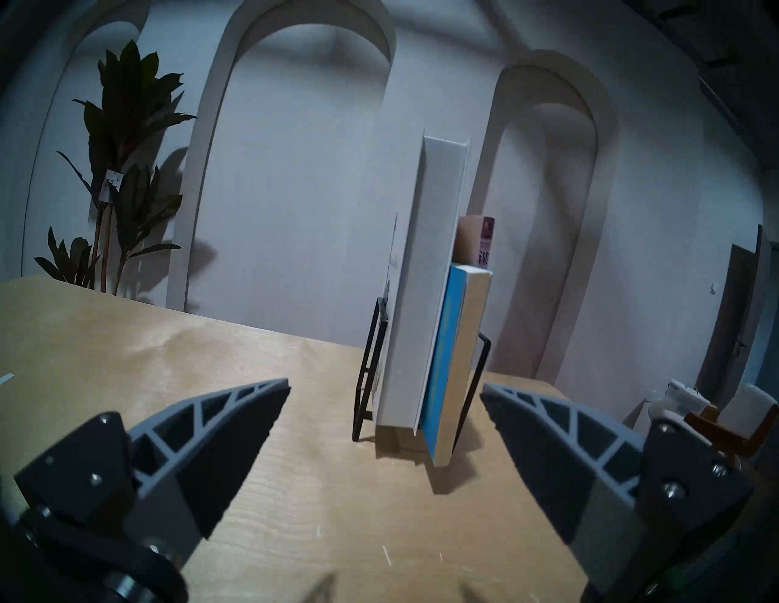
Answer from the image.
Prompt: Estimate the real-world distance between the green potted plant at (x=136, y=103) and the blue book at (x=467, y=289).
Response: Around 139.8 cm.

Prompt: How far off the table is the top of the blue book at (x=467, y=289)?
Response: Around 20.2 cm.

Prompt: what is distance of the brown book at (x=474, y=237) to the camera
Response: Around 26.7 cm.

